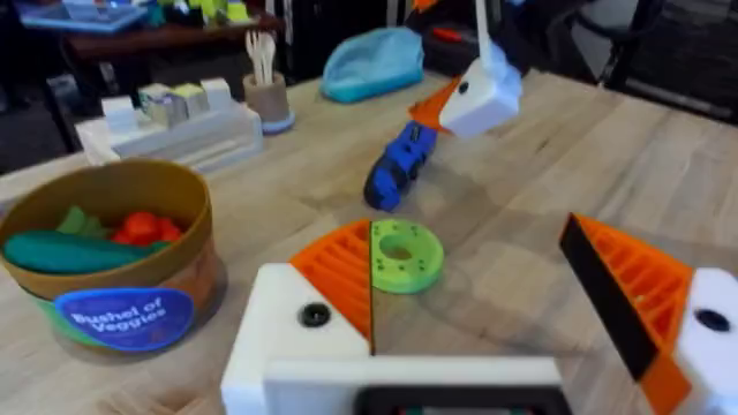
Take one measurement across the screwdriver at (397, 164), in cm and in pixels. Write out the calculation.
Actual span ≈ 5.1 cm
Edge pixels: (381, 154), (416, 176)
Span in the image = √((416 - 381)² + (176 - 154)²) = 41 px
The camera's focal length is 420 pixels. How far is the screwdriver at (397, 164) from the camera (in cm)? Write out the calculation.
Distance from the camera = focal length · actual span / span in the image = 420 · 5.1 / 41 = 52.2 cm
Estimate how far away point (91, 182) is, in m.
0.344
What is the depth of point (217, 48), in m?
3.164
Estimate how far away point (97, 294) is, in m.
0.259
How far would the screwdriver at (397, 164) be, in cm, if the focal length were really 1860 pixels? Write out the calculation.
Distance from the camera = focal length · actual span / span in the image = 1860 · 5.1 / 41 = 231.4 cm
